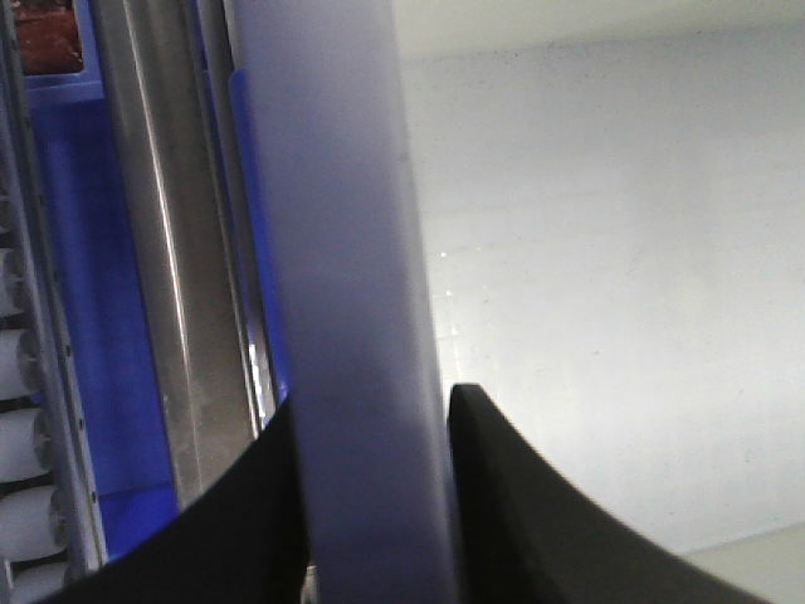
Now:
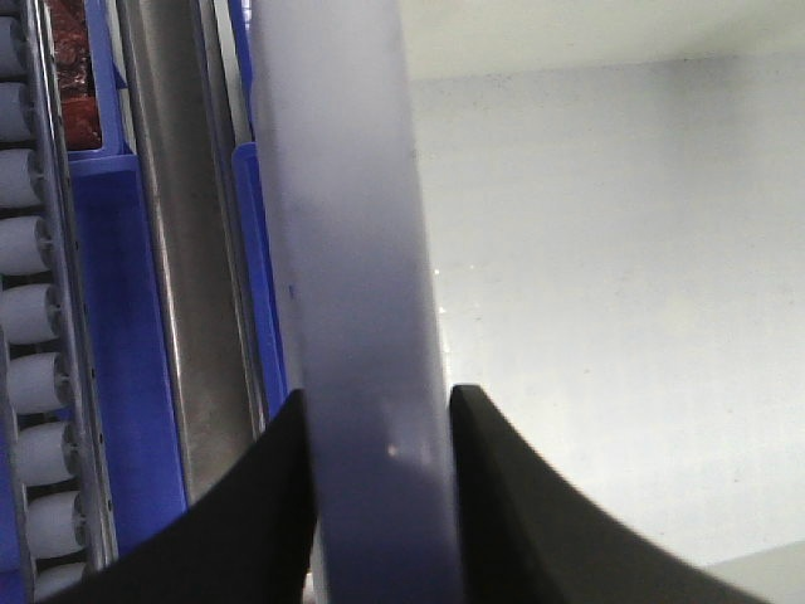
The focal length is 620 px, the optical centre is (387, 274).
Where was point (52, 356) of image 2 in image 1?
[15, 335]
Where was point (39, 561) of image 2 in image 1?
[15, 564]
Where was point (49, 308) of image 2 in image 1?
[10, 279]
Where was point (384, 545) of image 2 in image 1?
moved
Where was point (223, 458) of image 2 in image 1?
[218, 461]
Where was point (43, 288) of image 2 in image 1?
[2, 255]
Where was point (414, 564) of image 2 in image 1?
moved
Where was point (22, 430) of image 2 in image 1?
out of view
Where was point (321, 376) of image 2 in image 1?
moved
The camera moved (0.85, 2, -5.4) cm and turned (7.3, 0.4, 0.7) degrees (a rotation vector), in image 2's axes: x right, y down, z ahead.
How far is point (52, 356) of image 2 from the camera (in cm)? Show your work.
Match in image 1: (15, 335)
Lens distortion: small
With the camera's turn undone = (15, 335) rotated by (-7.3, -0.4, -0.7) degrees = (2, 421)
Shift in y = 421 − 356 = 65 px
Pixels from centre = 421 − 274 = 147 px
Depth = (focal length × move down − pixels from centre × move ahead) / shift = (620 × 2 − 147 × (-5.4)) / 65 = (1240 − (-793.8)) / 65 = 2033.8 / 65 = 31.3 cm
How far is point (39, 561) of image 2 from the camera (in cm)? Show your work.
Match in image 1: (15, 564)
Lens distortion: small
With the camera's turn undone = (15, 564) rotated by (-7.3, -0.4, -0.7) degrees = (-14, 674)
Shift in y = 674 − 561 = 113 px
Pixels from centre = 674 − 274 = 400 px
Depth = (focal length × move down − pixels from centre × move ahead) / shift = (620 × 2 − 400 × (-5.4)) / 113 = (1240 − (-2160)) / 113 = 3400 / 113 = 30.1 cm
